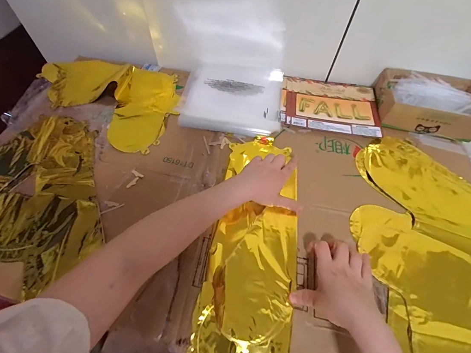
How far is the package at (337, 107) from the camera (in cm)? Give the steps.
Opposite edges: (280, 100), (377, 113)
Physical size ≈ 23.1 cm
Size in pixels = √((377 - 280)² + (113 - 100)²) = 98 px
Focal length ≈ 260 px
Distance = focal length × physical size / size in pixels = 260 × 23.1 / 98 = 61.3 cm
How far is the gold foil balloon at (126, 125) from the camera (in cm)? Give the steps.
Opposite edges: (39, 75), (176, 110)
Physical size ≈ 35.5 cm
Size in pixels = √((176 - 39)² + (110 - 75)²) = 141 px
Distance = focal length × physical size / size in pixels = 260 × 35.5 / 141 = 65.5 cm
